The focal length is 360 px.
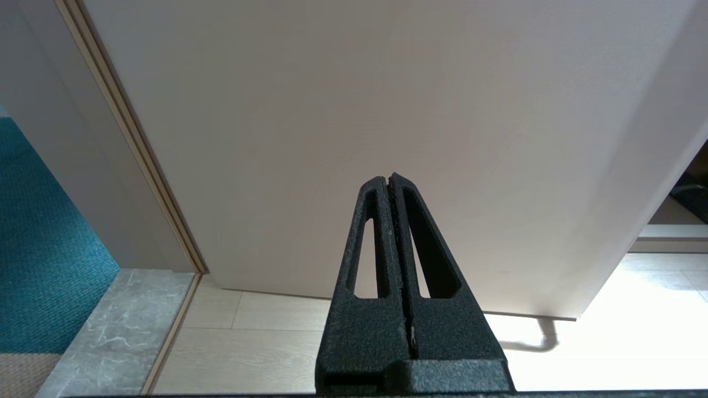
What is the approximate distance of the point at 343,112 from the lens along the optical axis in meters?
0.592

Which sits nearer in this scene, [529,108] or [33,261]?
[529,108]

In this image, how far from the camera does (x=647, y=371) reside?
0.793 m

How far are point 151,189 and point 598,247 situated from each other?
948 mm

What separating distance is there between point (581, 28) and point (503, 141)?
0.609 ft

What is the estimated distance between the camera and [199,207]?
782 millimetres

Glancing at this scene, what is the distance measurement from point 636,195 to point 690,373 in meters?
0.491

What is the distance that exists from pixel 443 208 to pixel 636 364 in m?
0.600

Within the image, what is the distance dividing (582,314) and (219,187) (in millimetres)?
923

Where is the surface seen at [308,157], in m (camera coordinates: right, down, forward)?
(-0.079, -0.084, 0.659)

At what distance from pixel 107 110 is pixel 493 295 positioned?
906 mm

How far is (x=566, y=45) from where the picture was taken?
1.590ft

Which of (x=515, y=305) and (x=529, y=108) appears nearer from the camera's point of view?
(x=529, y=108)

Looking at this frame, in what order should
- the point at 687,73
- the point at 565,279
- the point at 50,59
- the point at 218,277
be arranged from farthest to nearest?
1. the point at 218,277
2. the point at 565,279
3. the point at 50,59
4. the point at 687,73

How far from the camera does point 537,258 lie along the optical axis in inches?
29.80

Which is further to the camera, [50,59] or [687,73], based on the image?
[50,59]

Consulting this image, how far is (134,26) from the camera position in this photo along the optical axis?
54.3 centimetres

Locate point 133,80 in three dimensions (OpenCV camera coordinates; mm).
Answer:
(-368, -208, 603)

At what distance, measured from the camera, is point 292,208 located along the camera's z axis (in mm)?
748

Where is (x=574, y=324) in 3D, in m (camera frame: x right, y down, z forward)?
(0.551, 0.298, 0.878)

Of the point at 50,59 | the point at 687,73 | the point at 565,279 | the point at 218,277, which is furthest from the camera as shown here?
the point at 218,277

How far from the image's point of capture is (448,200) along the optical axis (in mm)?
684

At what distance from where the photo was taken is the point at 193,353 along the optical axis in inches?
33.23
